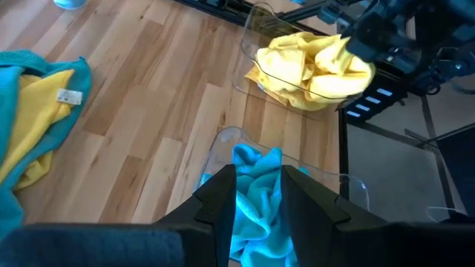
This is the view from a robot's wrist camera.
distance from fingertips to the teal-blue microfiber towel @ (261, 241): 22.1 cm.
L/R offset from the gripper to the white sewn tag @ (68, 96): Left 27.7 cm.
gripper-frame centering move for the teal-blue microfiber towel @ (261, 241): Right 1.7 cm, then down 17.1 cm.
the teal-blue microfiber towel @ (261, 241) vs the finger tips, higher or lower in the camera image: Lower.
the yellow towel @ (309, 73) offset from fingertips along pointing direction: 39.4 cm.
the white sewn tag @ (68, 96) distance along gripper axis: 27.1 cm.
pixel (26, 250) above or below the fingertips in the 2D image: Below.
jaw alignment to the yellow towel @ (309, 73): Right 12.7 cm, then up 0.8 cm.
